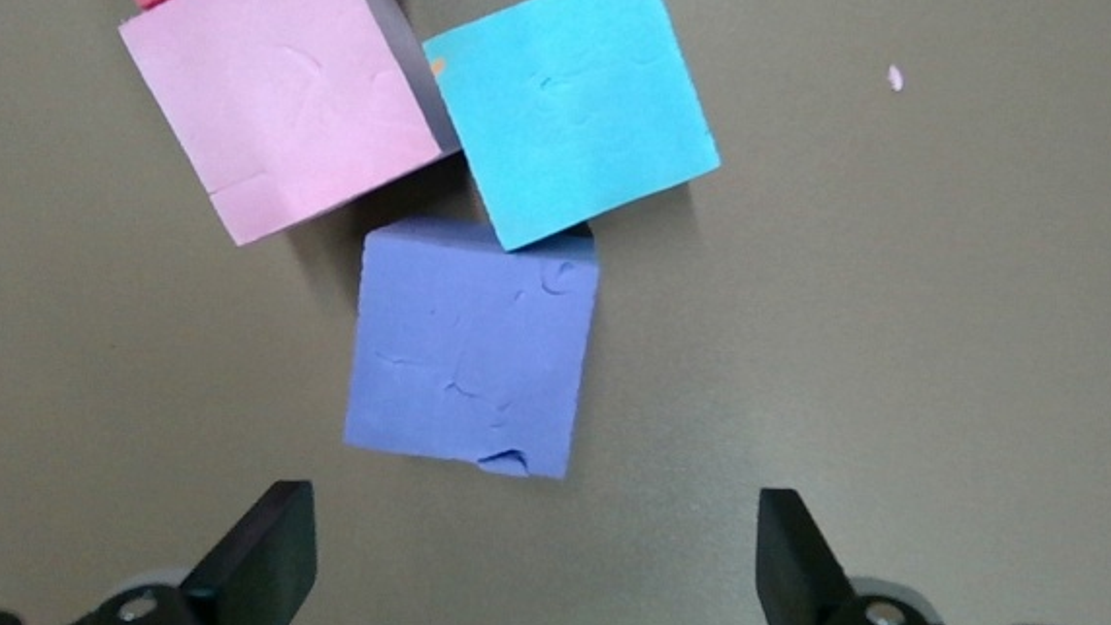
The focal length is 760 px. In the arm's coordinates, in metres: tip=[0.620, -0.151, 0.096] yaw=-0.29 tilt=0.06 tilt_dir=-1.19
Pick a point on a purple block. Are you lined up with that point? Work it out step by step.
Purple block: at (469, 348)
Spot straight below the gripper: (541, 446)
Gap right in the image ≈ -0.019 m
Gap up in the image ≈ 0.028 m
Image right, in the arm's axes = (cos(yaw), sin(yaw)) = (cos(-0.29), sin(-0.29)) = (0.958, -0.286)
Image up, in the arm's axes = (-sin(yaw), cos(yaw)) = (0.286, 0.958)
Move = gap right × image right + gap up × image up = -0.019 × (0.958, -0.286) + 0.028 × (0.286, 0.958) = (-0.010, 0.032) m
New position = tip + move = (0.620, -0.151) + (-0.010, 0.032) = (0.610, -0.119) m
Distance to move = √((-0.010)² + 0.032²) = 0.034 m
Lined up (within 0.02 m)? 0.034 ≥ 0.02, so no
